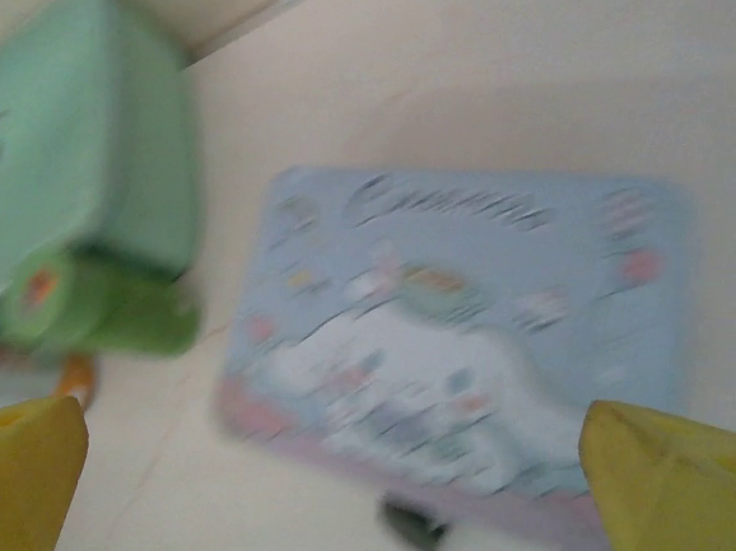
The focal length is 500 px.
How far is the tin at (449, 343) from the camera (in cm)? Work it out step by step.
True size ≈ 17.4 cm
Edges: (235, 313), (686, 376)
Size in pixels = √((686 - 235)² + (376 - 313)²) = 455 px
Depth = focal length × true size / size in pixels = 500 × 17.4 / 455 = 19.1 cm
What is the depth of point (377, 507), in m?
0.25
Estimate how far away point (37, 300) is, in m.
0.25
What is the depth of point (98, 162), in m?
0.29
